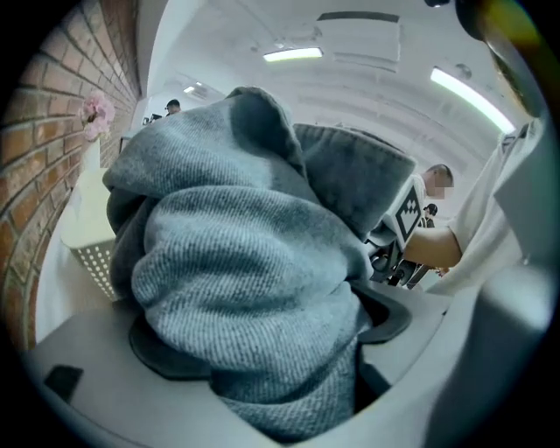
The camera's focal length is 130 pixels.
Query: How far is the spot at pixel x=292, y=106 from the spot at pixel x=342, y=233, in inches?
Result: Approximately 200.6 inches.
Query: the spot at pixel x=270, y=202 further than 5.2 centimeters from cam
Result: yes
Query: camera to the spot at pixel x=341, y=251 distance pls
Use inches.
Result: That's 3.8 inches.
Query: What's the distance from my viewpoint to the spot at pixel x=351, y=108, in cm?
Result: 264.0 centimeters, roughly.
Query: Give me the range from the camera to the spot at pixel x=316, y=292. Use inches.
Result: Around 3.0 inches.
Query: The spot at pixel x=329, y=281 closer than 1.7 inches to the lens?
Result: no
